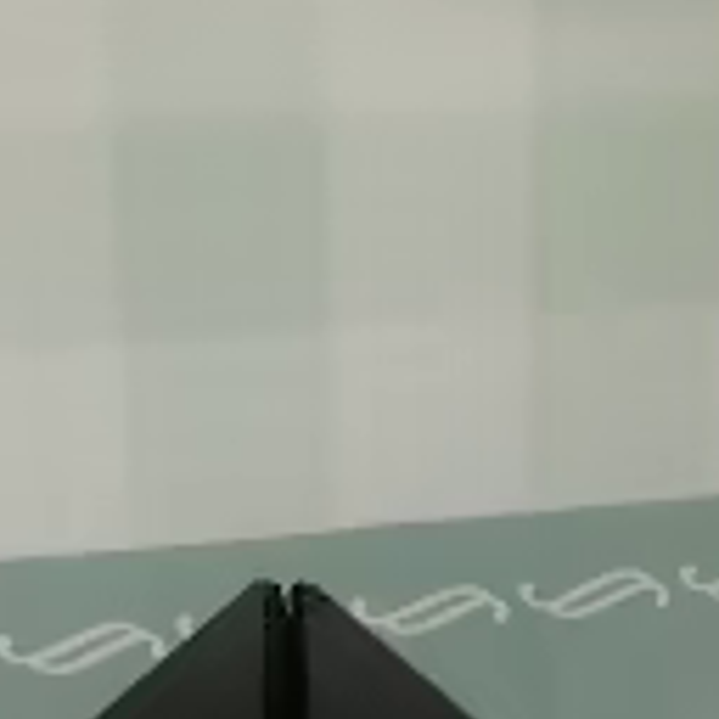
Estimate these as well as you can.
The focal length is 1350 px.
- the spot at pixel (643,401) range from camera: 0.268 m
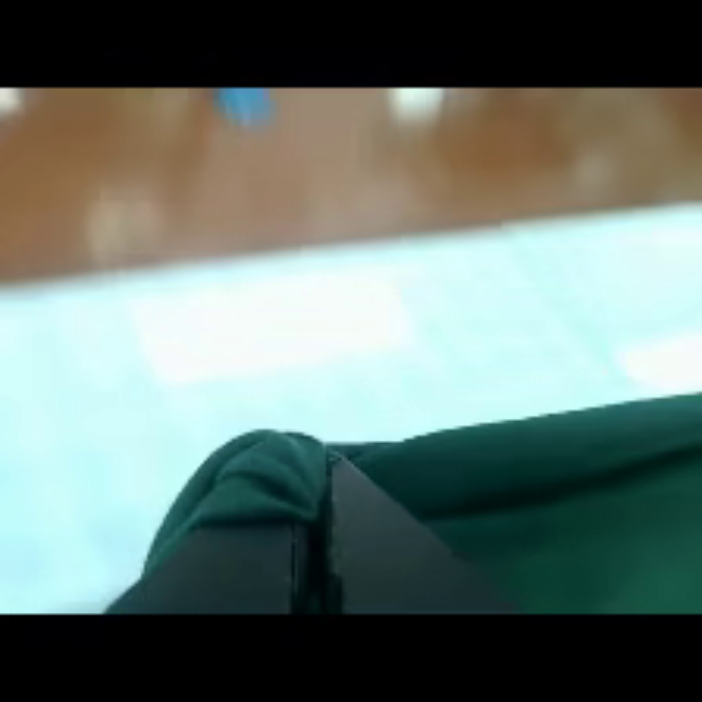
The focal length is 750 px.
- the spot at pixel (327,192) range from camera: 1.000 m
